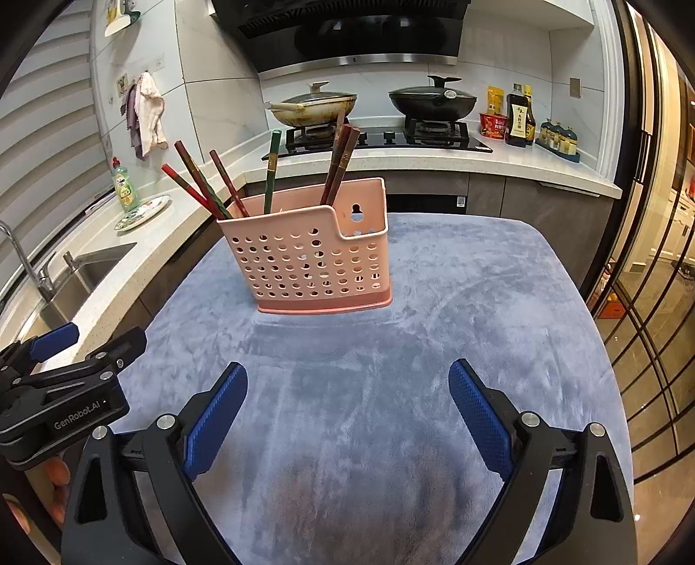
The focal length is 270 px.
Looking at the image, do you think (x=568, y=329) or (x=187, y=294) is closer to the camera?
(x=568, y=329)

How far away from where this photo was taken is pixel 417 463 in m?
0.19

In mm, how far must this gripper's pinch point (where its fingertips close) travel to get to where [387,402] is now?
137

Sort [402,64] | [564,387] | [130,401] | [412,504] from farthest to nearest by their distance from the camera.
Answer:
[402,64] > [130,401] > [564,387] > [412,504]

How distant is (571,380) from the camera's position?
21.1 centimetres

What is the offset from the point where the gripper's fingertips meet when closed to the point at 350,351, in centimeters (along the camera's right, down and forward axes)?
(0.1, 2.9, 16.4)

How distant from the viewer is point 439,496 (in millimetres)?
165

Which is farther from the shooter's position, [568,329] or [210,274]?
[210,274]

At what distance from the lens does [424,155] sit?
2.138 ft

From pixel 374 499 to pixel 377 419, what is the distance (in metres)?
0.08

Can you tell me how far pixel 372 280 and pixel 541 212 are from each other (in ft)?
2.45

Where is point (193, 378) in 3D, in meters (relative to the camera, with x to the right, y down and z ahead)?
(-0.194, 0.108, 0.283)

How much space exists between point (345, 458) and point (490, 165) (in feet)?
2.50

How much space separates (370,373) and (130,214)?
862mm

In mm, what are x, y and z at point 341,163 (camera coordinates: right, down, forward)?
(-7, -112, 216)

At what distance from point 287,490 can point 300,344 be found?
6.58 inches

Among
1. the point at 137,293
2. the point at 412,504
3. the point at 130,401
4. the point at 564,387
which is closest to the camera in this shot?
the point at 412,504

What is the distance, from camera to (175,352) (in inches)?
12.53

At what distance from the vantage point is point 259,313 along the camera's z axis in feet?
1.17

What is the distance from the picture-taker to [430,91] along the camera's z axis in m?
0.66

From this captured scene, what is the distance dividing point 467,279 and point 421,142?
2.034 ft

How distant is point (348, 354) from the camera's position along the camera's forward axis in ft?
0.95

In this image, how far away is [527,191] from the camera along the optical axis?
653mm

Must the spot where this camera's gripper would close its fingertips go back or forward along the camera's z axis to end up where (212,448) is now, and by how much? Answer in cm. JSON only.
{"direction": "back", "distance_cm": 5.4}

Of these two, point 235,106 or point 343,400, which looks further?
point 235,106

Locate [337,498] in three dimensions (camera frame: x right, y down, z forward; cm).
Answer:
(-1.0, 17.3, 17.8)

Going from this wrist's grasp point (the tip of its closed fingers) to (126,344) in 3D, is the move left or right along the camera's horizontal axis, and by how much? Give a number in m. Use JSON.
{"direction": "left", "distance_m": 0.130}
